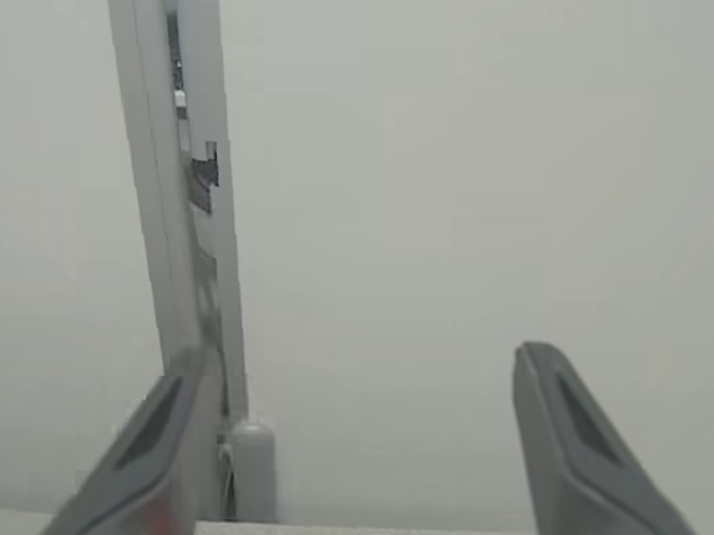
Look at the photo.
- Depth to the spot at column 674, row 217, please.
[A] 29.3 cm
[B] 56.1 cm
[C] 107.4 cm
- B
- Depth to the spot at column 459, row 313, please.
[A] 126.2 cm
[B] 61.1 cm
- B
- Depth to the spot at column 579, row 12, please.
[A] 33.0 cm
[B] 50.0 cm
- B
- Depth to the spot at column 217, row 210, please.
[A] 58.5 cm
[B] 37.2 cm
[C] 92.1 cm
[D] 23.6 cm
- A
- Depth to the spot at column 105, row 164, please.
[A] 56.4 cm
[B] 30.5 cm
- A
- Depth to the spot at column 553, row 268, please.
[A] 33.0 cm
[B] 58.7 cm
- B
